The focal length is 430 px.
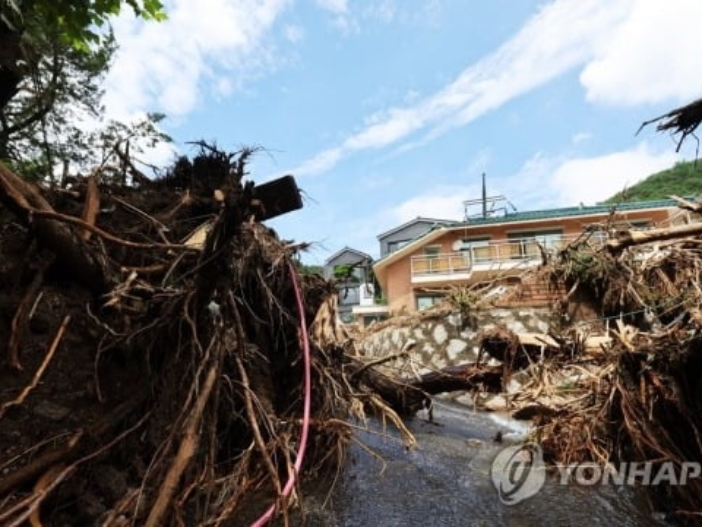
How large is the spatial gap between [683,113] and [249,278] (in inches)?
134

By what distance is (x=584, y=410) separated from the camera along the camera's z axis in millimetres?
4392

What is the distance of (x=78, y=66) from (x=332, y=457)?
967 cm

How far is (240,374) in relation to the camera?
3.36 metres

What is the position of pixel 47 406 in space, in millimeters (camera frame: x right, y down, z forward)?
(-1915, 905, 2828)

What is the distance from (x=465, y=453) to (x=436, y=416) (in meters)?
2.42

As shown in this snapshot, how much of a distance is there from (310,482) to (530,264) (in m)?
9.26

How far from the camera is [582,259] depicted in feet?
28.8

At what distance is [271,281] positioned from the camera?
163 inches

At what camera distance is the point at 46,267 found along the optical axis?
3438 millimetres

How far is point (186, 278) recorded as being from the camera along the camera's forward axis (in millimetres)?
3345

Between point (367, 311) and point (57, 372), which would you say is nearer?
point (57, 372)

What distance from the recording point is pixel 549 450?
454 cm

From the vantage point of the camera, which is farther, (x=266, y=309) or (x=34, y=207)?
(x=266, y=309)

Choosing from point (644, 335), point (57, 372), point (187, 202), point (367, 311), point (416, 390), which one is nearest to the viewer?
point (57, 372)

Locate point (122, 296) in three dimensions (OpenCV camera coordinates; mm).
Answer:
(-1738, 253, 3381)

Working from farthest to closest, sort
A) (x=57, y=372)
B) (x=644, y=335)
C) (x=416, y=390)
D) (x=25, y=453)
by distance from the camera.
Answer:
(x=416, y=390), (x=644, y=335), (x=57, y=372), (x=25, y=453)

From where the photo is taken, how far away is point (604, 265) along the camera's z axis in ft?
26.8

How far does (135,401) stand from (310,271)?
8.38 feet

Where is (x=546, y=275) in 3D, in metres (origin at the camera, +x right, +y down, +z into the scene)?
(4.52, 0.29, 9.82)

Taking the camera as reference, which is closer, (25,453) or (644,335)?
(25,453)

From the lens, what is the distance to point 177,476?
2391mm

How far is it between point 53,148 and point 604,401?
10561 millimetres
